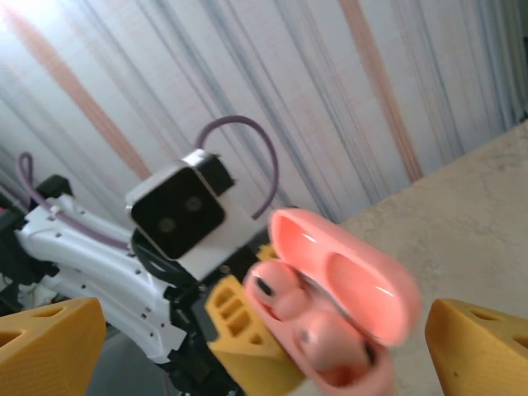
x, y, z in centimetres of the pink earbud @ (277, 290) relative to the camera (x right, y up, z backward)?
(0.5, -3.0, -10.4)
